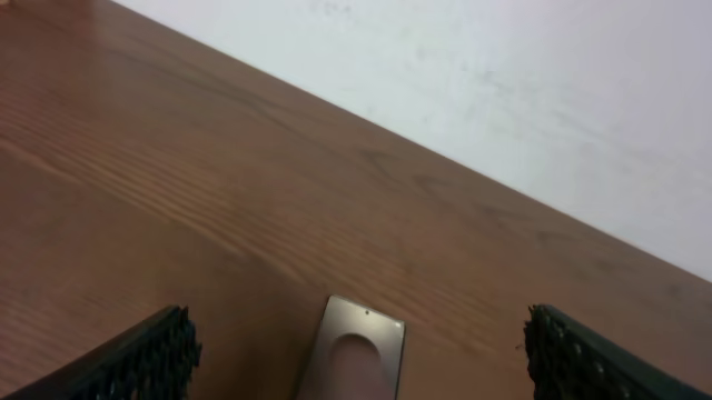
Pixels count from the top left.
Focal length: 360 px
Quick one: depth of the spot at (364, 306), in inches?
13.4
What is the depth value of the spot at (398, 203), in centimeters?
46.8
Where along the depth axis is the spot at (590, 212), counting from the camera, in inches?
24.4
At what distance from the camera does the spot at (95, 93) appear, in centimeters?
40.9
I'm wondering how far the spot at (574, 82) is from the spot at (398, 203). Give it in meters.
0.304
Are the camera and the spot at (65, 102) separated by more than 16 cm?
yes
